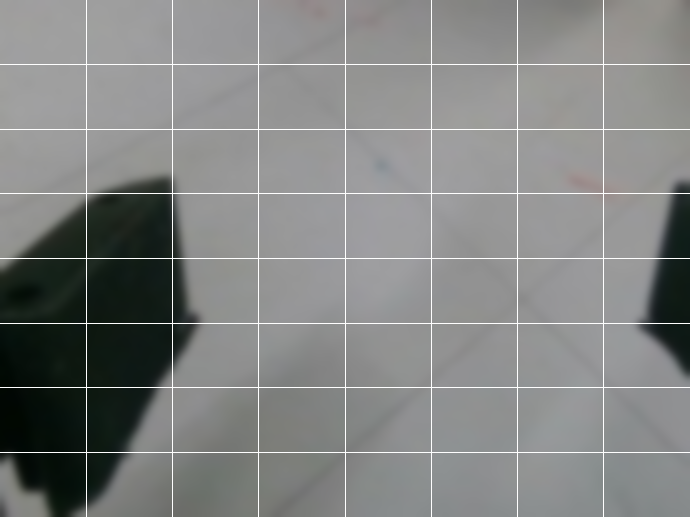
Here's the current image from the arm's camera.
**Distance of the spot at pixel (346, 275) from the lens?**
150 mm.

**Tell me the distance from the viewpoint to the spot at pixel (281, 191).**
160 mm.

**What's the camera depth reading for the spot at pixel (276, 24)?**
187 mm.

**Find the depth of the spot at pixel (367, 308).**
147 mm.

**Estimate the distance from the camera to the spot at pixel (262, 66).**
179 mm.

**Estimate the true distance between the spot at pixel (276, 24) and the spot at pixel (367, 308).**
93 mm.

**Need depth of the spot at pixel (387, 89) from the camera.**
180 mm.

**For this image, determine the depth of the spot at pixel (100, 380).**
79 mm.

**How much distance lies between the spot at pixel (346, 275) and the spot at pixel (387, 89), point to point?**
61 mm.

